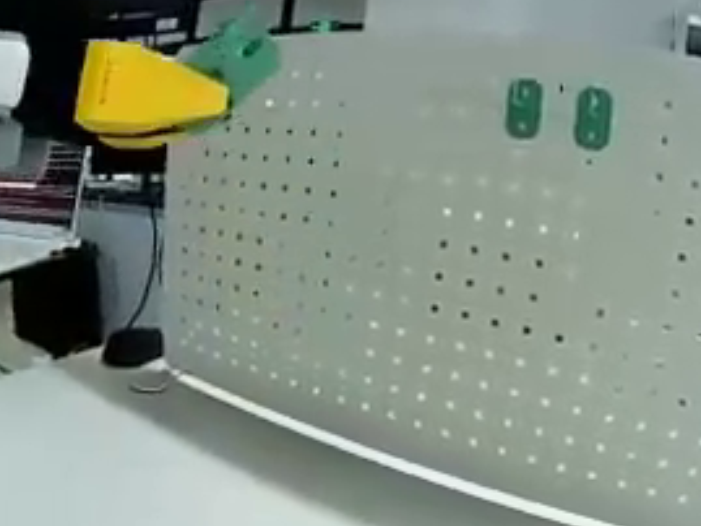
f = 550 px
**Question:** Ranking pixel column 327, row 196 and pixel column 188, row 251 by distance from the camera, which comes out farther?
**Answer:** Pixel column 188, row 251

**Question:** Which is the closer of the two, pixel column 201, row 147 or pixel column 22, row 292?
**Answer:** Pixel column 201, row 147

**Question:** Of pixel column 134, row 209 and pixel column 347, row 329, which has the smaller depth?
**Answer:** Pixel column 347, row 329

